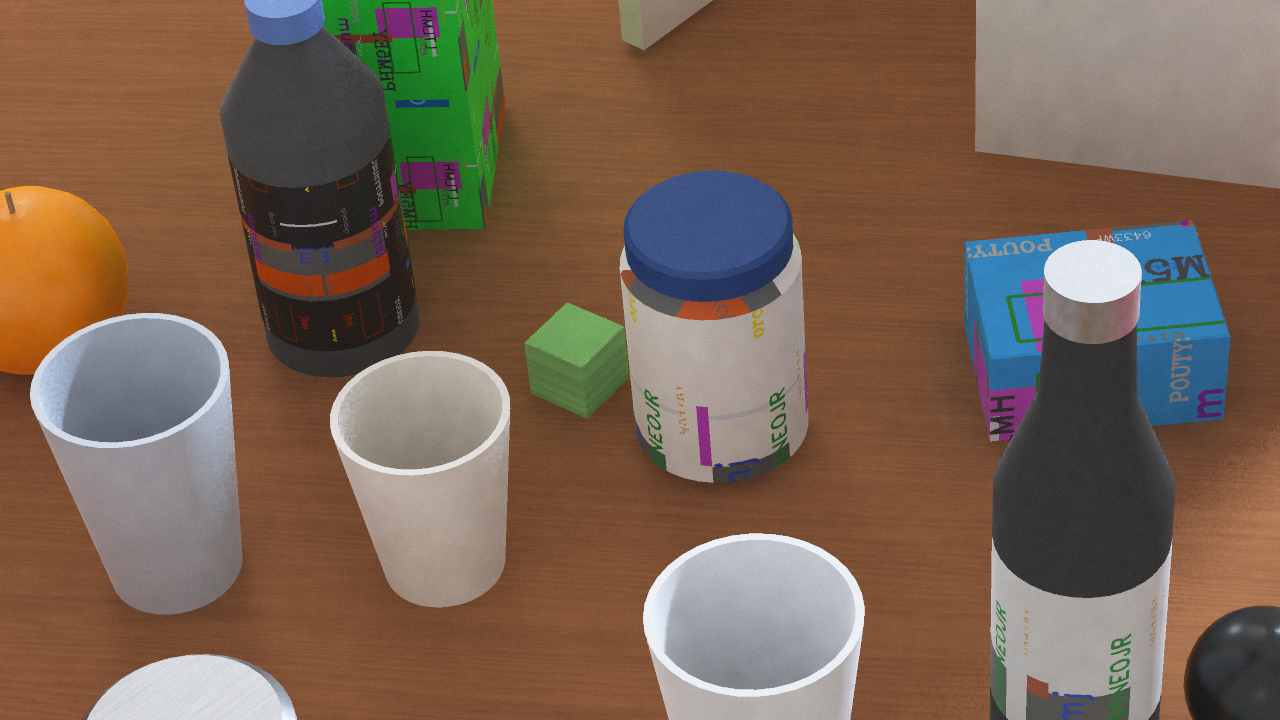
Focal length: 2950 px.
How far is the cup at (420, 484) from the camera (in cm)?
115.4
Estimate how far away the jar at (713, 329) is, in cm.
118.6
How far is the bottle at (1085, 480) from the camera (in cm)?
96.2
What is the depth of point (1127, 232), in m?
1.213
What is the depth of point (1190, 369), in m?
1.174
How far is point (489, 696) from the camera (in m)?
1.112
